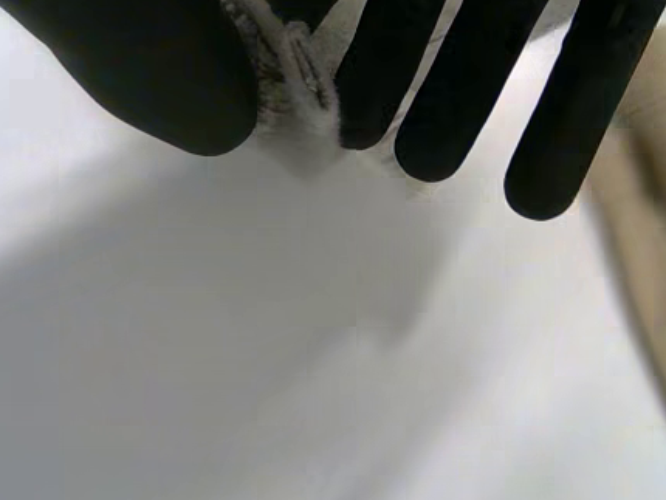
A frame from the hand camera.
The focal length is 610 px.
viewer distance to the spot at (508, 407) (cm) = 20.4
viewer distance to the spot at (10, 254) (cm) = 15.9
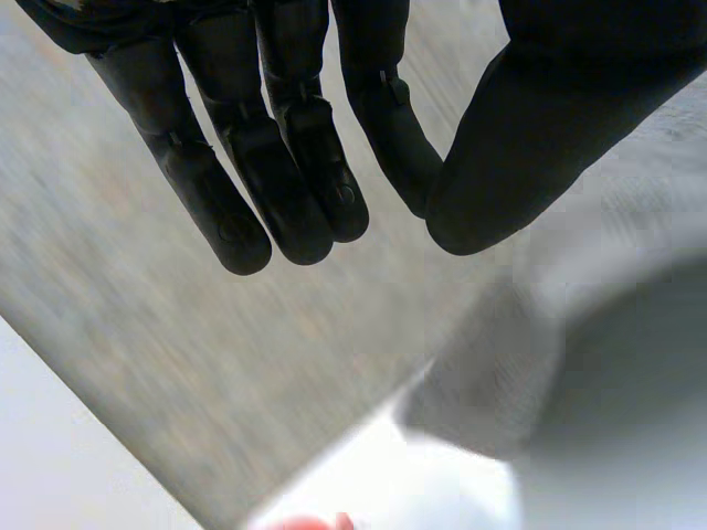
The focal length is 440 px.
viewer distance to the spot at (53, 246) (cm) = 48.4
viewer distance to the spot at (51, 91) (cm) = 47.2
